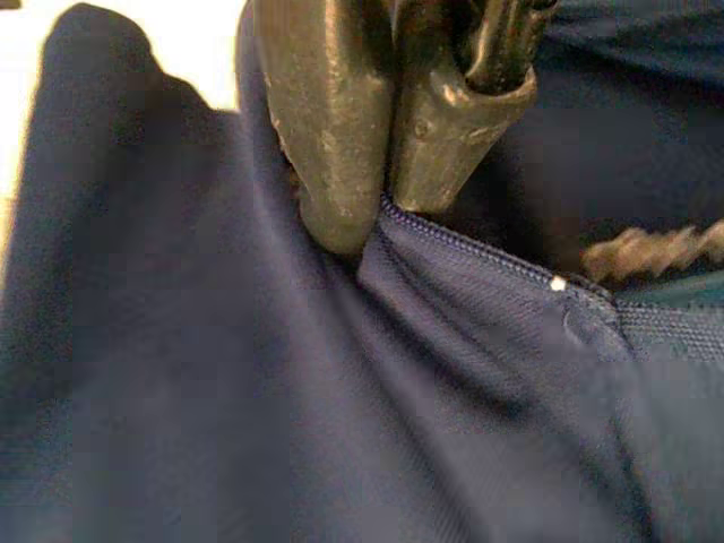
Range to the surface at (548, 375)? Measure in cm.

7

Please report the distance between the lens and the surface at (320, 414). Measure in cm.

8

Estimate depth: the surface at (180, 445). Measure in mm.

83

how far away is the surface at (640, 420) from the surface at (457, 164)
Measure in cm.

5

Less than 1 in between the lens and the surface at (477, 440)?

No

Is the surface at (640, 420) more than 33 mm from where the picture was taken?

Yes

